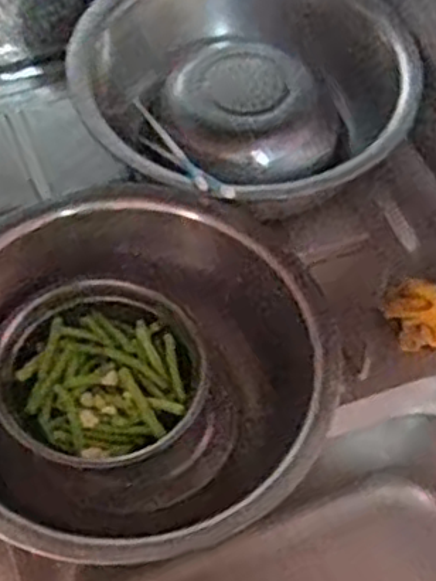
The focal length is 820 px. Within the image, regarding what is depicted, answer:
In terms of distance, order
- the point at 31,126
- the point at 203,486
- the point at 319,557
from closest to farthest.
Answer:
1. the point at 203,486
2. the point at 319,557
3. the point at 31,126

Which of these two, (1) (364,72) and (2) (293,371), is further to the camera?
(1) (364,72)

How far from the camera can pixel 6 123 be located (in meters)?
0.98

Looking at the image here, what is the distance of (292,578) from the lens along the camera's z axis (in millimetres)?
848

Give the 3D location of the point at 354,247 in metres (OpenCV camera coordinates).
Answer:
(0.141, -0.041, 0.870)

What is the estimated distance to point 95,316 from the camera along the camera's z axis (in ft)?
2.52

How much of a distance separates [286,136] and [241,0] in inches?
5.88

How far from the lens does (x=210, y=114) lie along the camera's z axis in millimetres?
871

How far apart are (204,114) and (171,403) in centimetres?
31.6

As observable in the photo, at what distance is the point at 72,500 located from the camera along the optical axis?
26.60 inches

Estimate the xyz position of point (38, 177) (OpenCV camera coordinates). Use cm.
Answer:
(-19.5, -11.8, 93.2)

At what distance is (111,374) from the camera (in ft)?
2.40

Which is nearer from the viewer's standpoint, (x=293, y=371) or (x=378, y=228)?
(x=293, y=371)

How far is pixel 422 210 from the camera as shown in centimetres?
88.6

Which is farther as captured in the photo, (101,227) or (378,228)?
(378,228)

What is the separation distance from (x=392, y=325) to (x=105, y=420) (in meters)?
0.29

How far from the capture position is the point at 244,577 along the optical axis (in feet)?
2.79

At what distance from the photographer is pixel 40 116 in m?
0.98

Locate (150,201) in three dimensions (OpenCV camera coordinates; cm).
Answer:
(-5.8, -7.4, 74.0)

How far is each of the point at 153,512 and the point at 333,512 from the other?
0.25 m

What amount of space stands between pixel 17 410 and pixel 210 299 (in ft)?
0.65

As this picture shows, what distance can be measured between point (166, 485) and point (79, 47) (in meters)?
0.44

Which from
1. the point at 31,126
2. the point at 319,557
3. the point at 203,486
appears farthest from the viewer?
the point at 31,126
